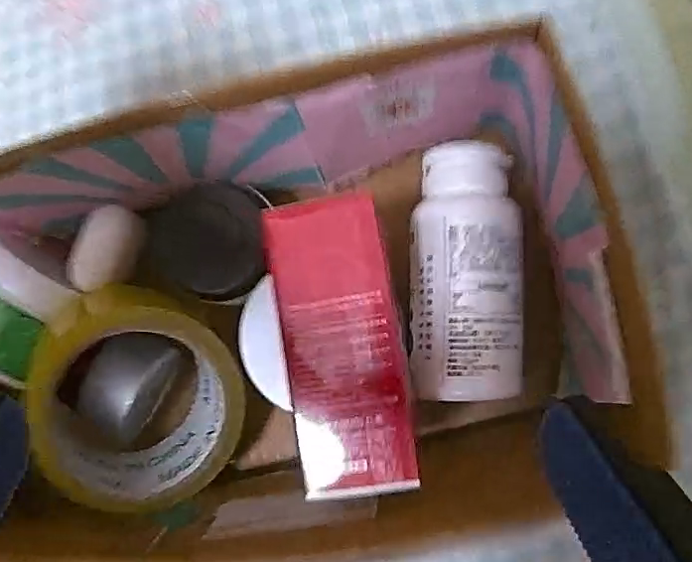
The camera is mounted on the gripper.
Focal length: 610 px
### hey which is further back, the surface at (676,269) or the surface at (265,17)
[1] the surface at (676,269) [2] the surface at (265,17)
[2] the surface at (265,17)

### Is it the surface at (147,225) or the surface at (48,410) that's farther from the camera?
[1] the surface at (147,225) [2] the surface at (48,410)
[1] the surface at (147,225)

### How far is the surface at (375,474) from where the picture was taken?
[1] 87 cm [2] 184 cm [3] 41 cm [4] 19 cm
[4] 19 cm

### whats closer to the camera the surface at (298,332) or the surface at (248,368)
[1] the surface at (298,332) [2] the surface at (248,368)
[1] the surface at (298,332)

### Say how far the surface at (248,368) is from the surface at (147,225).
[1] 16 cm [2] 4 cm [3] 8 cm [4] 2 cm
[3] 8 cm

